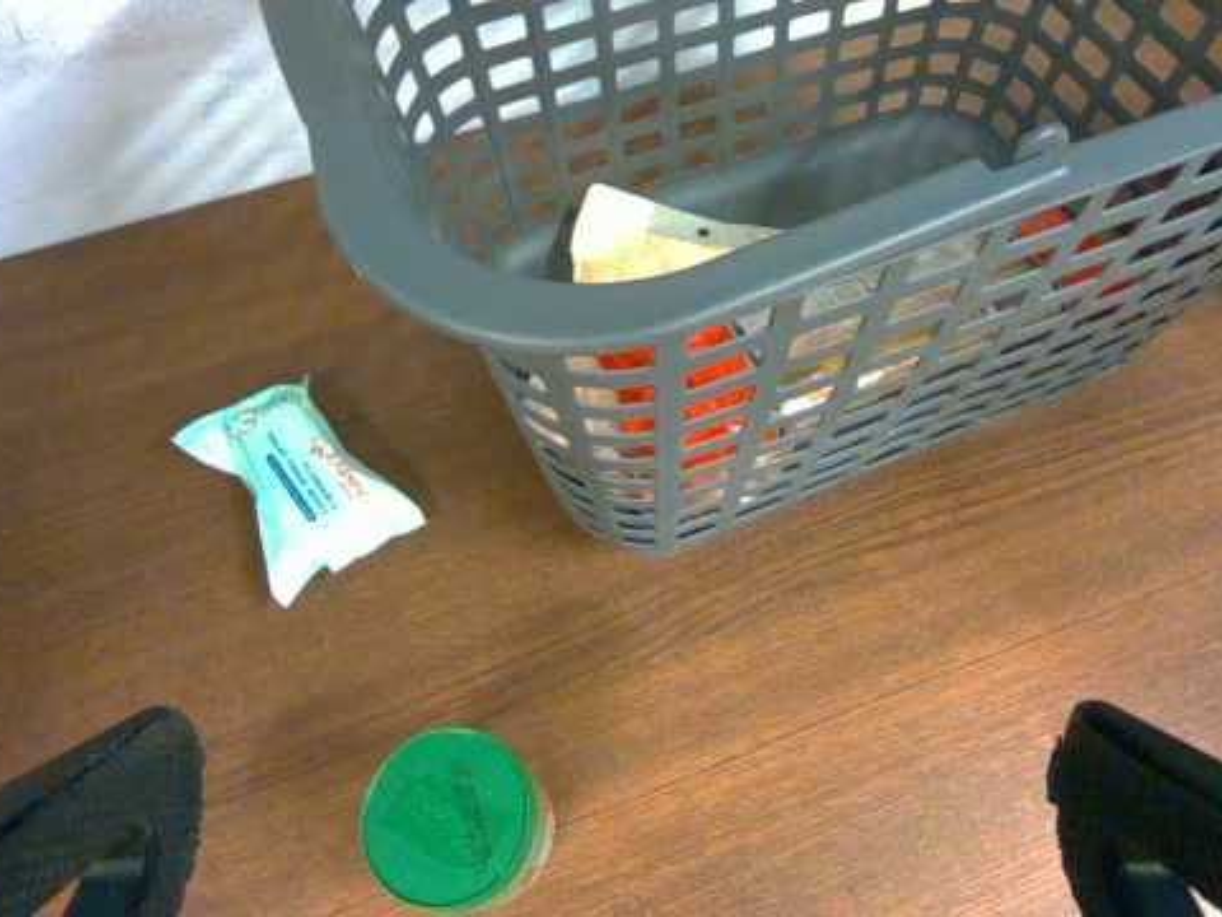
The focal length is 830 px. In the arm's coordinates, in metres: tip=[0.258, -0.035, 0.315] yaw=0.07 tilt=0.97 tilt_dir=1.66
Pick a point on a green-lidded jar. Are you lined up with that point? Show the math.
Green-lidded jar: at (454, 811)
Going straight down, the gripper lands at: (669, 881)
Offset right in the picture ≈ -0.082 m
Offset up in the picture ≈ 0.020 m
Picture right, in the arm's axes = (cos(yaw), sin(yaw)) = (cos(0.07), sin(0.07)) = (0.998, 0.070)
Picture up, in the arm's axes = (-sin(yaw), cos(yaw)) = (-0.070, 0.998)
Move = offset right × picture right + offset up × picture up = -0.082 × (0.998, 0.070) + 0.020 × (-0.070, 0.998) = (-0.083, 0.014) m
New position = tip + move = (0.258, -0.035) + (-0.083, 0.014) = (0.175, -0.021) m
Distance to move = √((-0.083)² + 0.014²) = 0.084 m
Lined up (within 0.02 m)? 0.084 ≥ 0.02, so no
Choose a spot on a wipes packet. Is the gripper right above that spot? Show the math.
Wipes packet: at (334, 510)
Going straight down, the gripper lands at: (669, 881)
Offset right in the picture ≈ -0.178 m
Offset up in the picture ≈ 0.174 m
Picture right, in the arm's axes = (cos(yaw), sin(yaw)) = (cos(0.07), sin(0.07)) = (0.998, 0.070)
Picture up, in the arm's axes = (-sin(yaw), cos(yaw)) = (-0.070, 0.998)
Move = offset right × picture right + offset up × picture up = -0.178 × (0.998, 0.070) + 0.174 × (-0.070, 0.998) = (-0.190, 0.161) m
New position = tip + move = (0.258, -0.035) + (-0.190, 0.161) = (0.068, 0.126) m
Distance to move = √((-0.190)² + 0.161²) = 0.249 m
Lined up (within 0.02 m)? 0.249 ≥ 0.02, so no
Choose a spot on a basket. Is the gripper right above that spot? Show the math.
Basket: at (871, 340)
Going straight down, the gripper lands at: (669, 881)
Offset right in the picture ≈ 0.069 m
Offset up in the picture ≈ 0.153 m
Picture right, in the arm's axes = (cos(yaw), sin(yaw)) = (cos(0.07), sin(0.07)) = (0.998, 0.070)
Picture up, in the arm's axes = (-sin(yaw), cos(yaw)) = (-0.070, 0.998)
Move = offset right × picture right + offset up × picture up = 0.069 × (0.998, 0.070) + 0.153 × (-0.070, 0.998) = (0.058, 0.158) m
New position = tip + move = (0.258, -0.035) + (0.058, 0.158) = (0.316, 0.123) m
Distance to move = √(0.058² + 0.158²) = 0.168 m
Lined up (within 0.02 m)? 0.168 ≥ 0.02, so no
